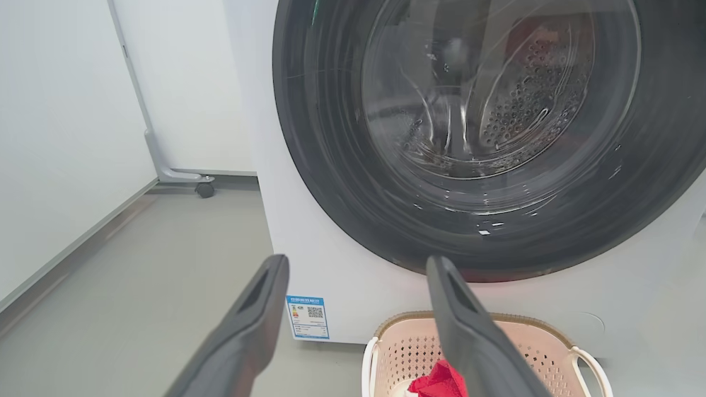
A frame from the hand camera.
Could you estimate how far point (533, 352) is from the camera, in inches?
18.5 inches
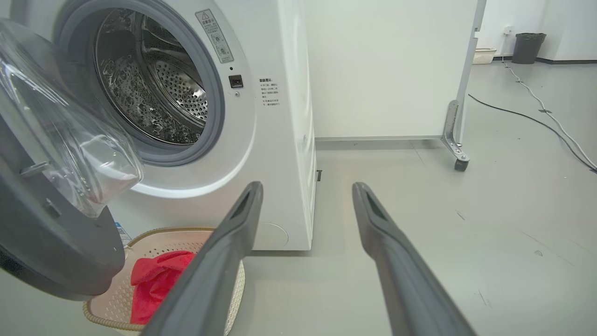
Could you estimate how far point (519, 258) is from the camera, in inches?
20.4 inches
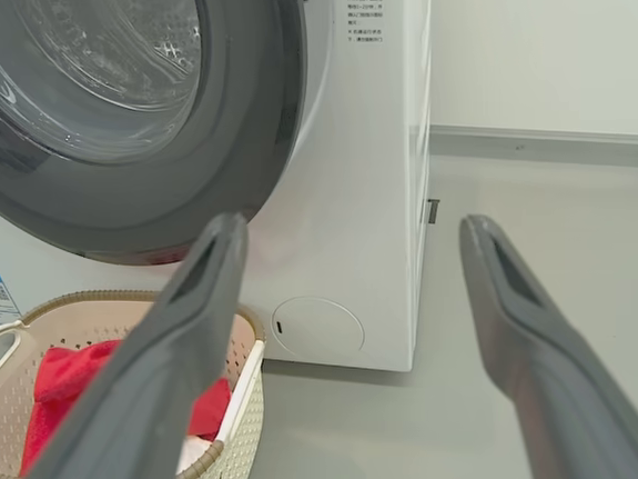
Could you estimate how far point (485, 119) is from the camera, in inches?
39.0 inches
